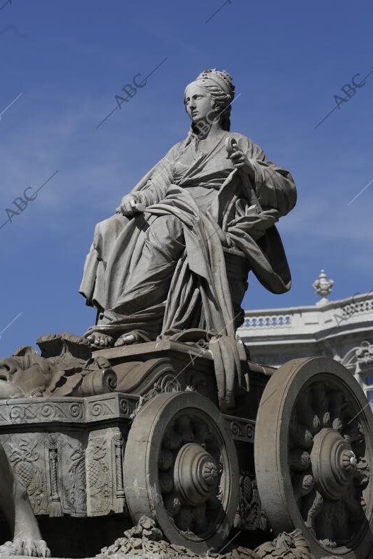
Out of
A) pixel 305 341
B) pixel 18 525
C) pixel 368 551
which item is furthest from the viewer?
pixel 305 341

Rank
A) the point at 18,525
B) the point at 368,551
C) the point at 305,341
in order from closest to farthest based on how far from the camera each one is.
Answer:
the point at 18,525 → the point at 368,551 → the point at 305,341

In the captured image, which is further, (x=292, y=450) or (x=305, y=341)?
(x=305, y=341)

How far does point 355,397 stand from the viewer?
1321 centimetres

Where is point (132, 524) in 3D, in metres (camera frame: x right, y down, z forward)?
(-0.42, 1.89, 11.20)

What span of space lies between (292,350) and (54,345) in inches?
1736

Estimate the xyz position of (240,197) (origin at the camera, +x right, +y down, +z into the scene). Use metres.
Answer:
(0.50, -0.76, 13.49)

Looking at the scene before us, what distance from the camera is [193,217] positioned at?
1292cm

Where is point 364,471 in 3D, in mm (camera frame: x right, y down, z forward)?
(1601, 1734, 13106)

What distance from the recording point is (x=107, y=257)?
13129 mm

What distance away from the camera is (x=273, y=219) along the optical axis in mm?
13450

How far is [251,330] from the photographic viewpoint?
2163 inches

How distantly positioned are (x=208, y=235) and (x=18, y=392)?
2.48 metres

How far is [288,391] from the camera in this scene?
1216cm

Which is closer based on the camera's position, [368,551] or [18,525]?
[18,525]

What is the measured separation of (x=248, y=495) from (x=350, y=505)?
1.11 metres

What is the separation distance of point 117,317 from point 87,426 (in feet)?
5.56

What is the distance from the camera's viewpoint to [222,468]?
11849mm

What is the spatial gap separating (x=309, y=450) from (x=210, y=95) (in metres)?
3.58

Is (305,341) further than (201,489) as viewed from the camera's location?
Yes

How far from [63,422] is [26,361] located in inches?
33.1

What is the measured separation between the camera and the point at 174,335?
12.4 m

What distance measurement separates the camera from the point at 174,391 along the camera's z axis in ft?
38.4
